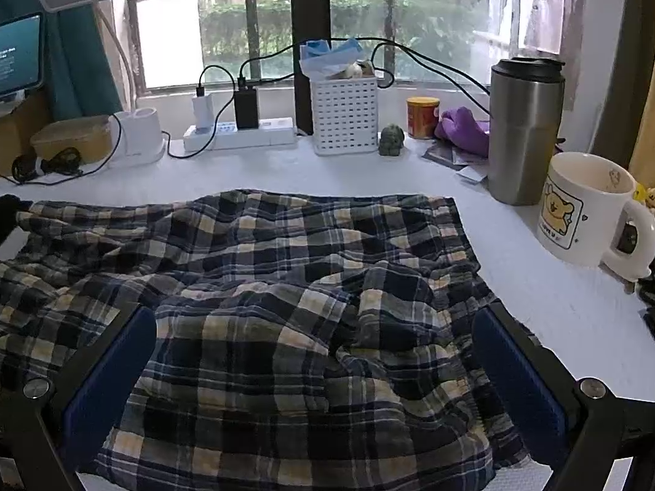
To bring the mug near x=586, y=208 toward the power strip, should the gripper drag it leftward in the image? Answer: Yes
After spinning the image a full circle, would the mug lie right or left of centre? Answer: Right
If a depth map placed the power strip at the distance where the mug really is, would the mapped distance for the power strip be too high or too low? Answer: Too low
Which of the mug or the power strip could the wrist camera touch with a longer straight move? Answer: The power strip
